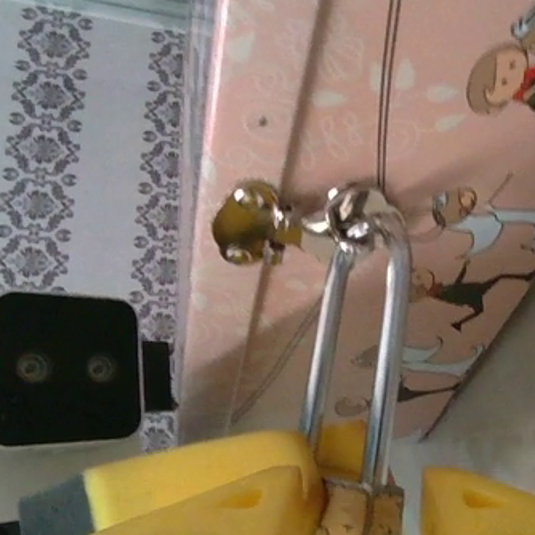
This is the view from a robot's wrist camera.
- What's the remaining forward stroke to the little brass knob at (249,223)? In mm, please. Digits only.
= 45
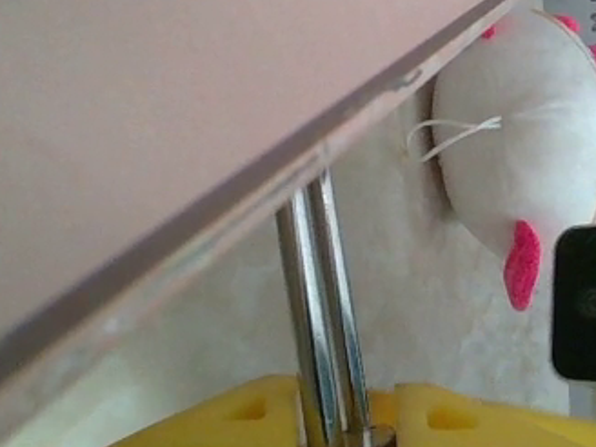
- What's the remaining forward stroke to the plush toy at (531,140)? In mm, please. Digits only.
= 198
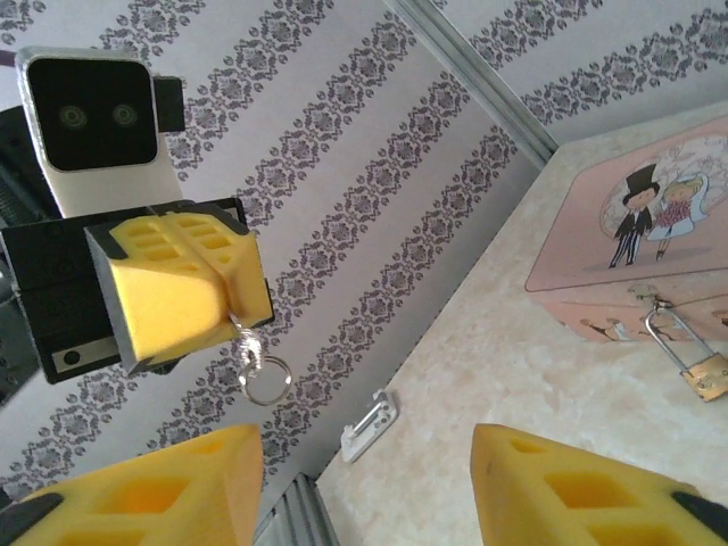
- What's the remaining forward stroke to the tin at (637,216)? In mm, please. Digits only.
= 302
